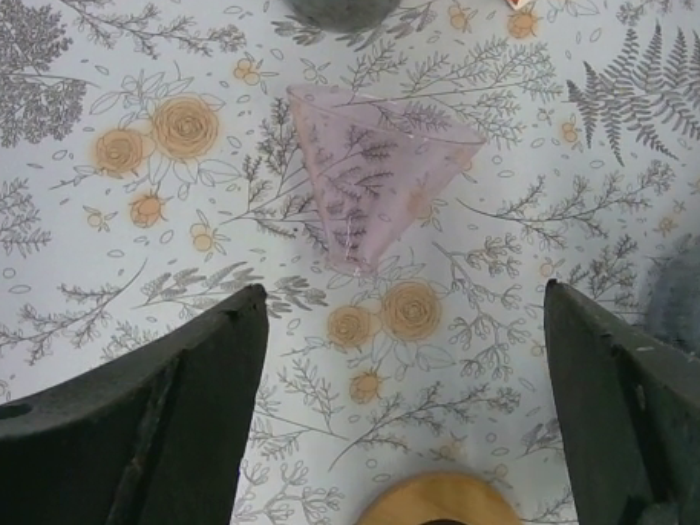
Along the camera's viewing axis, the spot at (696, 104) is 15.9 inches out.
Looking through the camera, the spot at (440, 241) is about 15.3 inches away.
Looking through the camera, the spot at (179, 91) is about 14.8 inches away.
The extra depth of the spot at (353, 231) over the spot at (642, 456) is 11.8 inches.
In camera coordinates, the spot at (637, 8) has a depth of 15.8 inches.
